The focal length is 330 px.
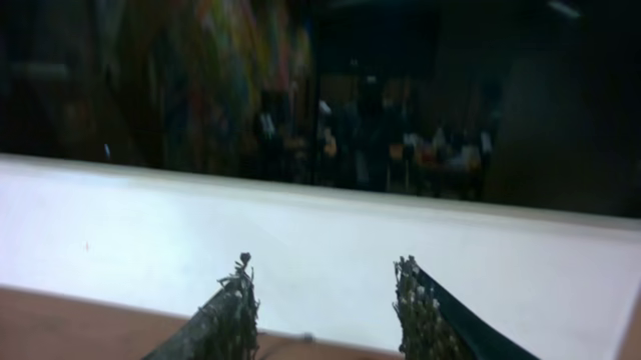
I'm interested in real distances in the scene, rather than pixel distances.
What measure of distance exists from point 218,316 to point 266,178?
696mm

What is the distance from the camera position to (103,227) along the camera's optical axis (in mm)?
807

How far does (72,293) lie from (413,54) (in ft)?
3.46

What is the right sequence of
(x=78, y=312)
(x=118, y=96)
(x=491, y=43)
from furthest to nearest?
1. (x=78, y=312)
2. (x=118, y=96)
3. (x=491, y=43)

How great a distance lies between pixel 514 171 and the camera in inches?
26.34

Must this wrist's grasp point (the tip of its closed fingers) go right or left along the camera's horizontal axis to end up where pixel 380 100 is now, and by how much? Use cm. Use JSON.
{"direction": "right", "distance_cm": 13.0}

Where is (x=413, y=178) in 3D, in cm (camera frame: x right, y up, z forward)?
(20.8, 0.1, 70.6)

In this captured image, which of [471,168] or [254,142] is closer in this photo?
[471,168]

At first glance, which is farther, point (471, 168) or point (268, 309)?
point (268, 309)

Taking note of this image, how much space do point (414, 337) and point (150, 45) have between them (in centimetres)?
83.8

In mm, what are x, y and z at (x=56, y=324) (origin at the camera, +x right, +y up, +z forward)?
(-648, -363, 800)

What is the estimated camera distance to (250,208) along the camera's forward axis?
2.412 feet

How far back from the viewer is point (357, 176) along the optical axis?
72.7cm

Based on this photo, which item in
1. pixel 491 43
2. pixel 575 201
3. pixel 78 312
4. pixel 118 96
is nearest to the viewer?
pixel 491 43

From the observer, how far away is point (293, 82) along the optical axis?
27.39 inches

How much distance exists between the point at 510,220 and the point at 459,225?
0.10m

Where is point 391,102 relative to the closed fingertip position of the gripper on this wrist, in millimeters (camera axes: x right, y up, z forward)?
(152, 193, 577)

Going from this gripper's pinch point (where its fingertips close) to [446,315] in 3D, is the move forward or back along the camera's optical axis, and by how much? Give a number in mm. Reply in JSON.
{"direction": "back", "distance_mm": 29}

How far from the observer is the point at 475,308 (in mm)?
727

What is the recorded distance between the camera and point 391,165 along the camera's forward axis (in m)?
0.71

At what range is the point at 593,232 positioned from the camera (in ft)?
2.12

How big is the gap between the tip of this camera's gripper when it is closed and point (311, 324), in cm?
77.3

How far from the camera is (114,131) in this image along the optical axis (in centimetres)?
79.4

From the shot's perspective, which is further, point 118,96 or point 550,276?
point 118,96

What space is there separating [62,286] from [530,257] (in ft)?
3.84

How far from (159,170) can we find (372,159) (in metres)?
0.51

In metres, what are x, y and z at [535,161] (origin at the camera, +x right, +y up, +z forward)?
(0.444, 0.035, 0.657)
